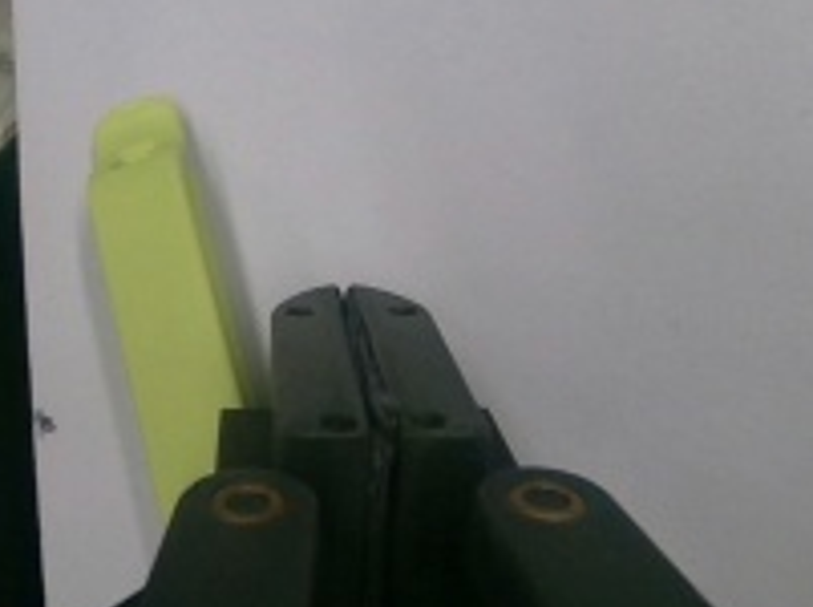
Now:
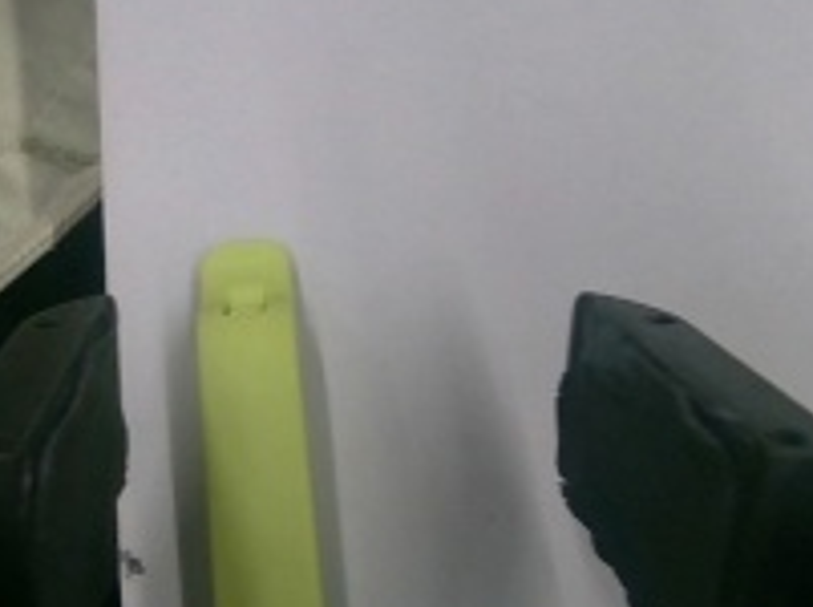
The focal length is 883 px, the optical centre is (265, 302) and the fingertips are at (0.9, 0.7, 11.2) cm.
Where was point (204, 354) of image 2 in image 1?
[97, 208]
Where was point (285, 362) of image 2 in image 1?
[174, 201]
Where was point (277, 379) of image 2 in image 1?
[170, 222]
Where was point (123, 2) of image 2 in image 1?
out of view
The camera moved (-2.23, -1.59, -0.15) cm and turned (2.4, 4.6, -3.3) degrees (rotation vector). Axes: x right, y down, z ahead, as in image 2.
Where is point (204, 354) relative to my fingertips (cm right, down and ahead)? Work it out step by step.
Same point in image 1: (97, 208)
Lens distortion: small
Corrected for the turn = (97, 208) rotated by (-2.4, -4.6, 3.3) degrees = (28, 232)
Shift in x = 28 - 204 = -176 px
Pixels from centre = 28 - 265 = -237 px
Depth = (focal length × move right - pixels from centre × move ahead) / shift = (883 × (-2.23) - (-237) × (-0.15)) / (-176) = (-1969.09 - 35.55) / (-176) = -2004.64 / (-176) = 11.4 cm
Right of the camera = (x - centre x) × depth / focal length = (204 - 265) × 11.4 / 883 = -0.8 cm
Down from the camera = (y - centre y) × depth / focal length = (354 - 302) × 11.4 / 883 = 0.7 cm
From the fingertips = (right, down, depth) - fingertips = (-0.8, 0.7, 11.4) - (0.9, 0.7, 11.2) = (-1.7, 0.0, 0.2) cm
Between the fingers? yes
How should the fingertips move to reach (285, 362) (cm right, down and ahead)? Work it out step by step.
Same point in image 1: (174, 201)
Lens distortion: small
Corrected for the turn = (174, 201) rotated by (-2.4, -4.6, 3.3) degrees = (107, 230)
Shift in x = 107 - 285 = -178 px
Pixels from centre = 107 - 265 = -158 px
Depth = (focal length × move right - pixels from centre × move ahead) / shift = (883 × (-2.23) - (-158) × (-0.15)) / (-178) = (-1969.09 - 23.7) / (-178) = -1992.79 / (-178) = 11.2 cm
Right of the camera = (x - centre x) × depth / focal length = (285 - 265) × 11.2 / 883 = 0.3 cm
Down from the camera = (y - centre y) × depth / focal length = (362 - 302) × 11.2 / 883 = 0.8 cm
From the fingertips = (right, down, depth) - fingertips = (0.3, 0.8, 11.2) - (0.9, 0.7, 11.2) = (-0.6, 0.1, 0.0) cm
Between the fingers? yes
